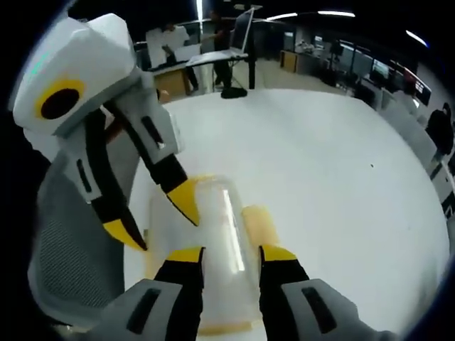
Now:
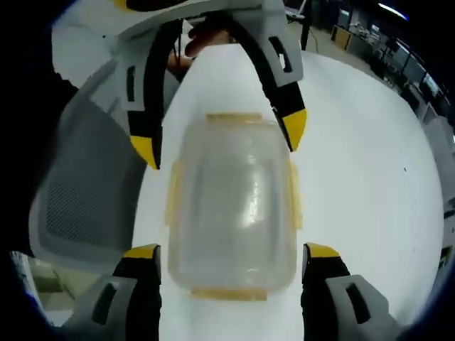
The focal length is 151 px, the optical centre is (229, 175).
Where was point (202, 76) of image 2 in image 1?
hidden
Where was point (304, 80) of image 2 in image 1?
[252, 121]
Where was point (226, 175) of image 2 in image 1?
[192, 234]
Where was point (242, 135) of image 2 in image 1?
[200, 194]
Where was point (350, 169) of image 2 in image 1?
[311, 194]
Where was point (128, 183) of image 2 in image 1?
[110, 252]
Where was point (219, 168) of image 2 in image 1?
[185, 229]
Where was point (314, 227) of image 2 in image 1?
hidden
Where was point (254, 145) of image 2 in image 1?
[213, 201]
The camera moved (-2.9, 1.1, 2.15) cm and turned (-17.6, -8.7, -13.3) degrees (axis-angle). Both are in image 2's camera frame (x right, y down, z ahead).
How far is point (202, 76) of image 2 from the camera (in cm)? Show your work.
Same point in image 1: hidden, so can't triangulate
Estimated depth ≈ 31.4 cm
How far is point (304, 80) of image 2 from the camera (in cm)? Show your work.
Same point in image 1: (252, 121)
Lens distortion: too large to triangulate
Estimated depth ≈ 28.8 cm
